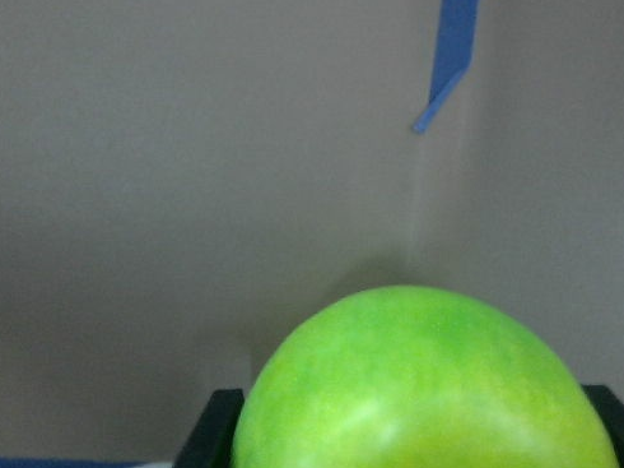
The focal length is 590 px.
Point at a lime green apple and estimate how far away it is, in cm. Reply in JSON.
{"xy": [410, 390], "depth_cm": 10.7}
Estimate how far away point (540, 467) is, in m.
0.107
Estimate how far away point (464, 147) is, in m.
0.157
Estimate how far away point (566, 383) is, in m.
0.122
